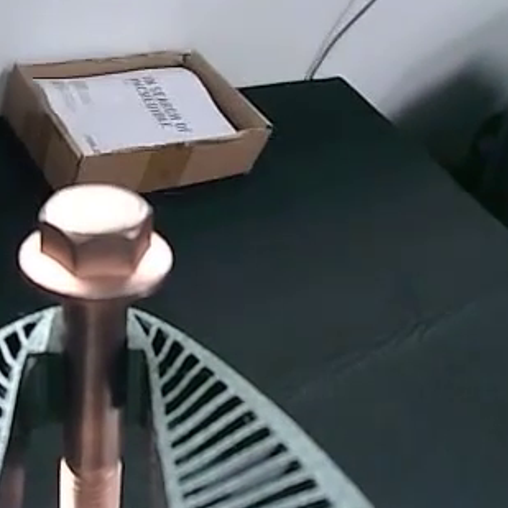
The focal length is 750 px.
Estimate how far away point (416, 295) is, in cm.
67.2
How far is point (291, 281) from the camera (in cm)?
62.0
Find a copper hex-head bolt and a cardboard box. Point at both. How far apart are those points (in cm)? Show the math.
Copper hex-head bolt: pixel (96, 255), depth ≈ 10.8 cm
Cardboard box: pixel (191, 161), depth ≈ 63.9 cm
Difference across the image ≈ 6.3 cm
Depth difference = 63.9 − 10.8 = 53.1 cm
Total distance = √(difference across the image² + depth difference²) = √(6.3² + 53.1²) = 53.5 cm
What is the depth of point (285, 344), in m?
0.561
